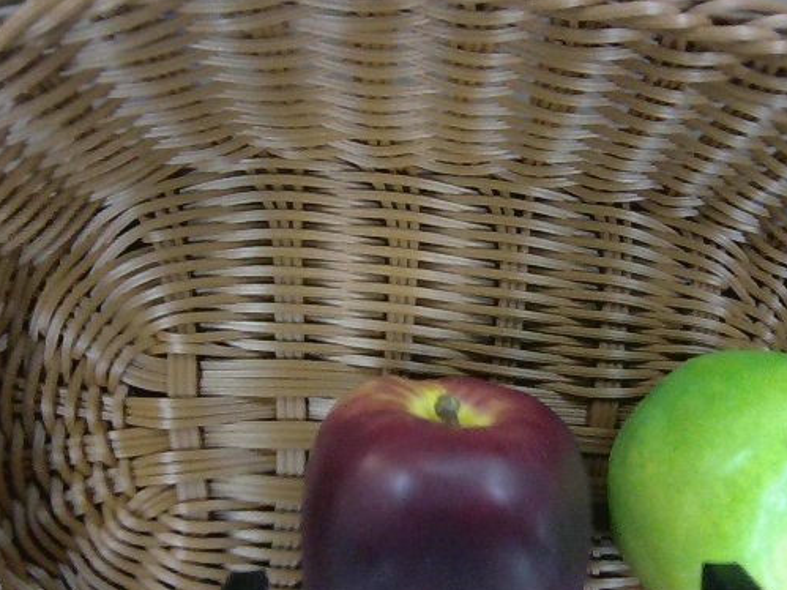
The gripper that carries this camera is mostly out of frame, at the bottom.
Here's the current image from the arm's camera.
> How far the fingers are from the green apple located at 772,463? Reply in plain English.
That's about 7.6 centimeters.
